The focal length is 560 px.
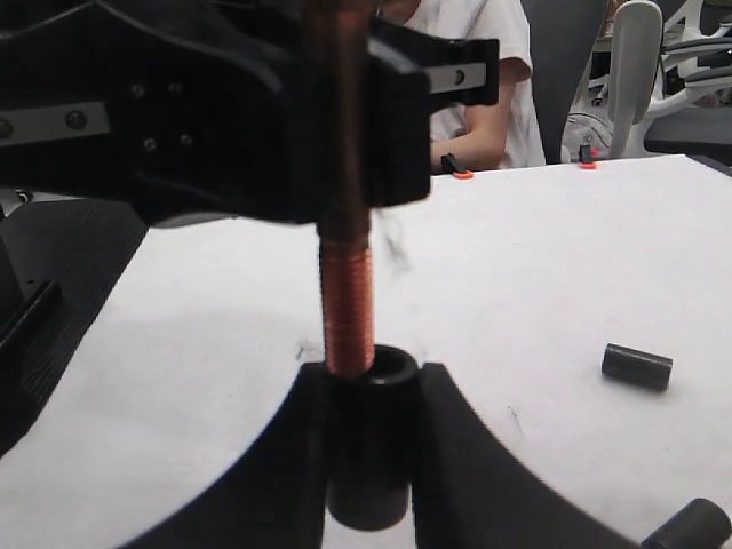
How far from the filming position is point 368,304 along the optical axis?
0.313ft

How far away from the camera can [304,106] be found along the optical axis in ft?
0.234

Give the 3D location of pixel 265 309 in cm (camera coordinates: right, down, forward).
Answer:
(-7.7, 4.3, 40.1)

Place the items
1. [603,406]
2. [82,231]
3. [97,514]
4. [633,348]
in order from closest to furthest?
[97,514] → [603,406] → [633,348] → [82,231]

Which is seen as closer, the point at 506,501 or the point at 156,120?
the point at 506,501

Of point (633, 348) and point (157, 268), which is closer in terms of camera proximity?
point (633, 348)

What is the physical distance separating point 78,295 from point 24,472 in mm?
179

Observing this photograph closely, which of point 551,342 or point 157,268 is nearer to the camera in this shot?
point 551,342

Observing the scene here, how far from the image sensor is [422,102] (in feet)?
0.254

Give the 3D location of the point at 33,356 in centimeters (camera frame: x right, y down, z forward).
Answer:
(-21.5, 6.8, 35.7)

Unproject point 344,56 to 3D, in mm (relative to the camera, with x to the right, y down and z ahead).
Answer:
(-4, -25, 72)

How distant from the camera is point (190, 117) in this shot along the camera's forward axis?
113 mm

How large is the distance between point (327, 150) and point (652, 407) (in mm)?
290

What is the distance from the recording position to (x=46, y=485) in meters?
0.264

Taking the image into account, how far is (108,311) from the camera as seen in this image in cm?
40.3

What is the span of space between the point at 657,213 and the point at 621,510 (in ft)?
1.217

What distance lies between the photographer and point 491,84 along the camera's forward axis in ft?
0.577

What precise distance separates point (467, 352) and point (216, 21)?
0.280 metres

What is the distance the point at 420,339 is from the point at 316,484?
292 millimetres

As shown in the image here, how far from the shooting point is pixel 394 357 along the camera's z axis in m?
0.107

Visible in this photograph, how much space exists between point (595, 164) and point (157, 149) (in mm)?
657

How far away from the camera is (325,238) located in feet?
0.281

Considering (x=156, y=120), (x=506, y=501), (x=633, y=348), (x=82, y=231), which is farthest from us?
(x=82, y=231)
